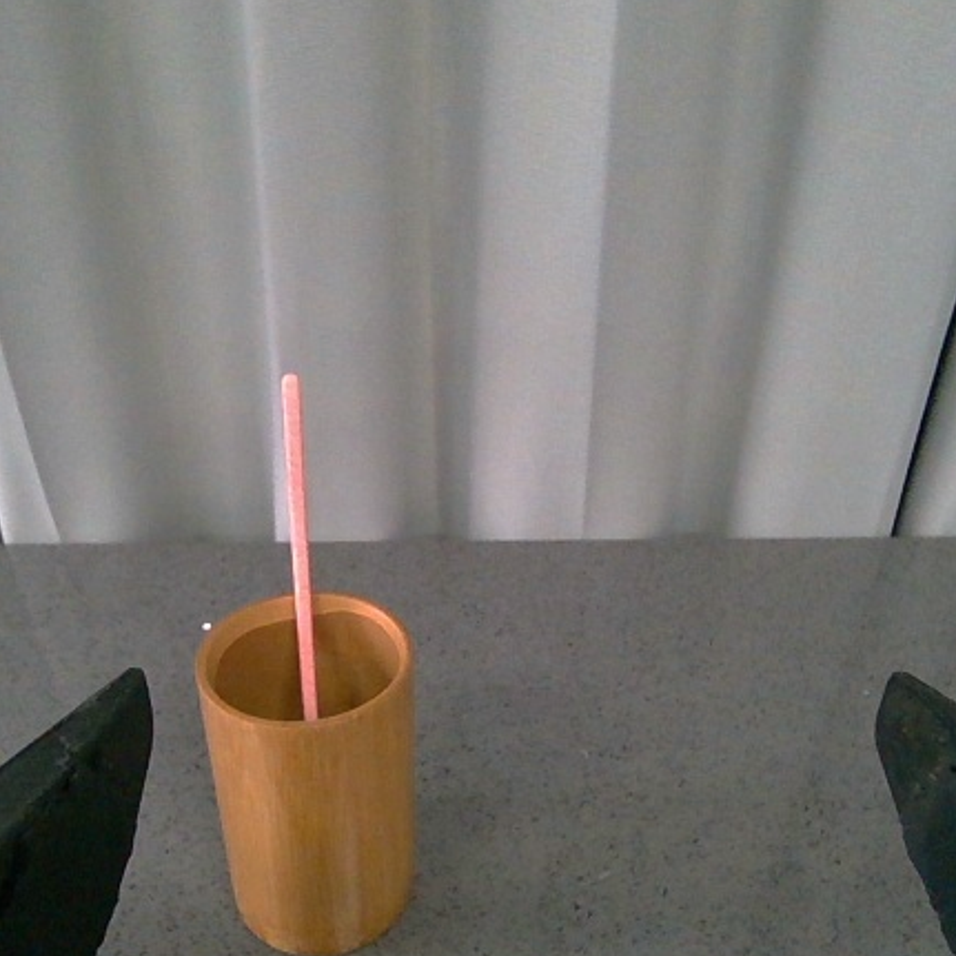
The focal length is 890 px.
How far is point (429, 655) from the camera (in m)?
0.541
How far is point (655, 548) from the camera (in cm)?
63.9
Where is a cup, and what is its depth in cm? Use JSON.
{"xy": [313, 795], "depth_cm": 32.3}
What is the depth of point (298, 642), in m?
0.374
